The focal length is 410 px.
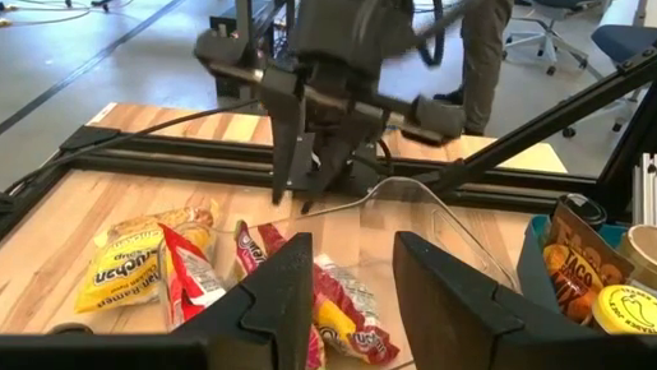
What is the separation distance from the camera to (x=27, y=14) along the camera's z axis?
3460 millimetres

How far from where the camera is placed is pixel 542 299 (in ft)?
1.26

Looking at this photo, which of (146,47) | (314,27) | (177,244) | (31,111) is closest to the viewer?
(314,27)

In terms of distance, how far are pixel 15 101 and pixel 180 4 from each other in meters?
2.04

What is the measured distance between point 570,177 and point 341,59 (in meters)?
0.48

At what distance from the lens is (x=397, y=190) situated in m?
0.55

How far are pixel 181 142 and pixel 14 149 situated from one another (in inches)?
76.22

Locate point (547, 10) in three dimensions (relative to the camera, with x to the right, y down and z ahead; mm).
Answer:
(1629, -1294, 3055)

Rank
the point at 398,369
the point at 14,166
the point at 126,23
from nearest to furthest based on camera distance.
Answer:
the point at 398,369 → the point at 14,166 → the point at 126,23

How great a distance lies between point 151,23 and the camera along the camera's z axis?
11.483 feet

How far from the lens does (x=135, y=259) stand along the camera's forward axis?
15.06 inches

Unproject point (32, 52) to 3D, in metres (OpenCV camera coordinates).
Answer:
(-2.142, -0.955, 2.912)

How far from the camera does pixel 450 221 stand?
52.8 cm

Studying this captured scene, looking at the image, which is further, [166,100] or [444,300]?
[166,100]

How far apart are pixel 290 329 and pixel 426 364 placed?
3.4 cm

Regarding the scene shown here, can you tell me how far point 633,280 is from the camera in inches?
13.53

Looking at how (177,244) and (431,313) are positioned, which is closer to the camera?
(431,313)

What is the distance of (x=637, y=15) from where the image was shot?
2201 mm

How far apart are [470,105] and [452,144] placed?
1.42 m

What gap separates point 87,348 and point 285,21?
2.87 metres

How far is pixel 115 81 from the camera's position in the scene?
8.629ft

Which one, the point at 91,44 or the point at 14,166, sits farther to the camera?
the point at 91,44

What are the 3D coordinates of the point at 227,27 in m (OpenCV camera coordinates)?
(-0.558, -0.872, 2.262)
